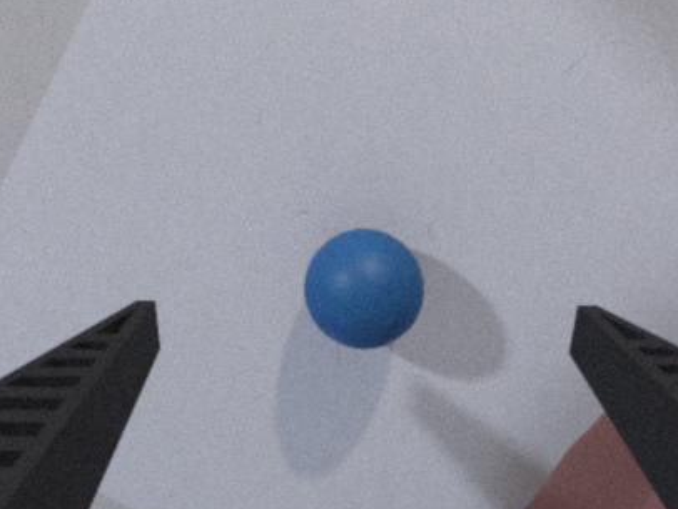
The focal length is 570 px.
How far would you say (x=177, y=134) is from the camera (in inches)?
7.53

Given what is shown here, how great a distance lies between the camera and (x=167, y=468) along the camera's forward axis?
24.4 cm

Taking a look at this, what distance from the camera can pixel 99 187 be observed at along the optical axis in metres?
0.199

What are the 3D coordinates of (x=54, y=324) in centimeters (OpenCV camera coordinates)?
(-11.1, 2.7, 21.9)

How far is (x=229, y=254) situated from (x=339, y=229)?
42mm

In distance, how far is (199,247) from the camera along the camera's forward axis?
0.678 ft

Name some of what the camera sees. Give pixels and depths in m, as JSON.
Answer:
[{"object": "ball", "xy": [364, 289], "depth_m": 0.170}]

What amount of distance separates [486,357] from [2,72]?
0.201m

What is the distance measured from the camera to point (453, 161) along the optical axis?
194 mm

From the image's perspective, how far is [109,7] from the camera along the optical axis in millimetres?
176

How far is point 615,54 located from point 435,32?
0.189 feet

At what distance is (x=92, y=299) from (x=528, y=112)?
0.172m

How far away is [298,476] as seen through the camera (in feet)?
0.804

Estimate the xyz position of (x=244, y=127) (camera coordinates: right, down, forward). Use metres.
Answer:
(-0.032, -0.043, 0.190)

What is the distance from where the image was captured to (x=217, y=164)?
0.640 ft

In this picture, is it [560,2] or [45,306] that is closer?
[560,2]
